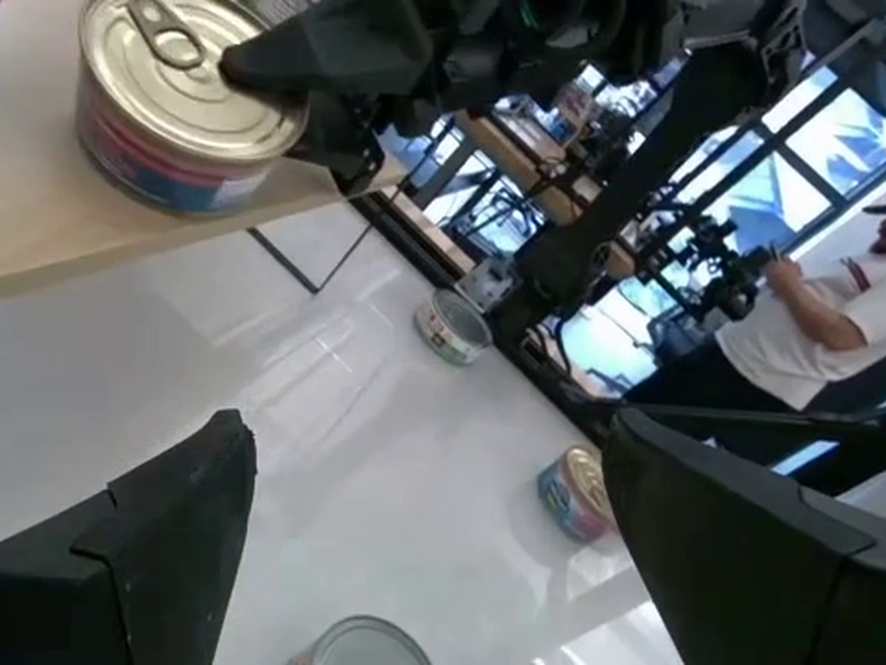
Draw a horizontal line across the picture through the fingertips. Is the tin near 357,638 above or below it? In the picture, the tin near 357,638 is below the fingertips.
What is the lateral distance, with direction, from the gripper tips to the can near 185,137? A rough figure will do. Something like 8 centimetres left.
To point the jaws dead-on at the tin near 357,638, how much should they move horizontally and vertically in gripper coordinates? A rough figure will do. Shift 2 centimetres left and 20 centimetres down.
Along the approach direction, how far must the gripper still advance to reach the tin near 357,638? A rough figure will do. 14 centimetres more.
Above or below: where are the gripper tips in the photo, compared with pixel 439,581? In the photo, the gripper tips are above pixel 439,581.
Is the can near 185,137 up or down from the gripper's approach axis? You'd move up.
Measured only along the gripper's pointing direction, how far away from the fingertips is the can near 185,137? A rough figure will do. The can near 185,137: 13 centimetres.
